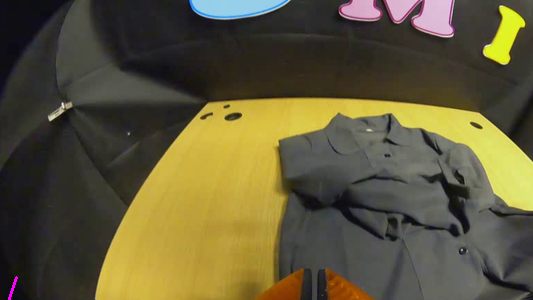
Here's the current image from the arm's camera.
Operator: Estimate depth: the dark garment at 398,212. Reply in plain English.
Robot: The dark garment at 398,212 has a depth from the camera of 25 cm.
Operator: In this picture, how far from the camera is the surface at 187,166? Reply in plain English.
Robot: Along the camera's viewing axis, the surface at 187,166 is 48 cm out.
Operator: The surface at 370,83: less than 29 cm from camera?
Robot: No.
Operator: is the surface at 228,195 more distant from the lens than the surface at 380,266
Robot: Yes.
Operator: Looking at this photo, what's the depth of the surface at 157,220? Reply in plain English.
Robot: The distance between the camera and the surface at 157,220 comes out to 35 cm.
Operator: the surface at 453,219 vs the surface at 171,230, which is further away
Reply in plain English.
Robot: Ranking the surface at 453,219 and the surface at 171,230 by depth, the farther comes out as the surface at 171,230.
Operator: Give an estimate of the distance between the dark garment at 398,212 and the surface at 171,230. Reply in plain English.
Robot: The distance separating the dark garment at 398,212 and the surface at 171,230 is roughly 36 cm.
